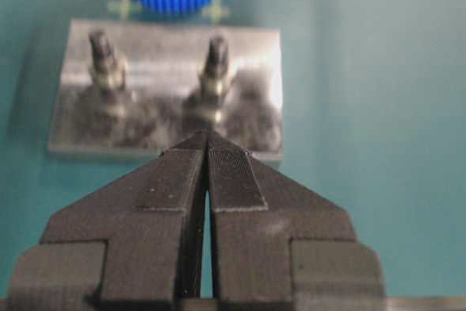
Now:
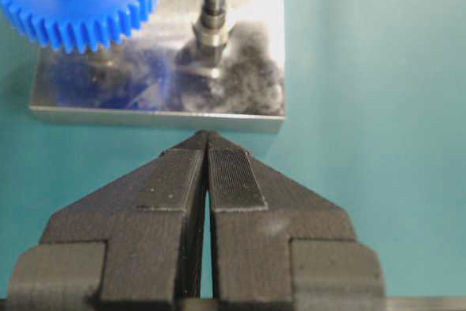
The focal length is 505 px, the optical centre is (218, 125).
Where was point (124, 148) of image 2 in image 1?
hidden
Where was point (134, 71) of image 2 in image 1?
[144, 114]
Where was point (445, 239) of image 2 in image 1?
[436, 271]
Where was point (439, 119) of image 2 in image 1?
[426, 159]
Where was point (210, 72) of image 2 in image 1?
[214, 115]
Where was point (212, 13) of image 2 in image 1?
[216, 62]
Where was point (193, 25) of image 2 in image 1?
[198, 74]
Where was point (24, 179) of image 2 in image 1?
[41, 214]
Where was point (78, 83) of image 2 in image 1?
[93, 126]
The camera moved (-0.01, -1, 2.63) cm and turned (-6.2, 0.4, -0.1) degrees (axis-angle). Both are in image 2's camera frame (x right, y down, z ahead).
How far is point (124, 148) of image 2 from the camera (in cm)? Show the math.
In image 1: hidden, so can't triangulate
Depth ≈ 30.4 cm
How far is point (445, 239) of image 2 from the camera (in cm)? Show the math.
In image 1: (436, 271)
Lens distortion: small
Corrected for the turn = (436, 271) rotated by (6.2, -0.4, 0.1) degrees = (426, 213)
Shift in y = 213 − 239 = -26 px
Pixels from centre = 213 − 125 = 88 px
Depth = (focal length × move down − pixels from centre × move ahead) / shift = (505 × (-1) − 88 × 2.63) / (-26) = (-505 − 231.44) / (-26) = -736.44 / (-26) = 28.3 cm
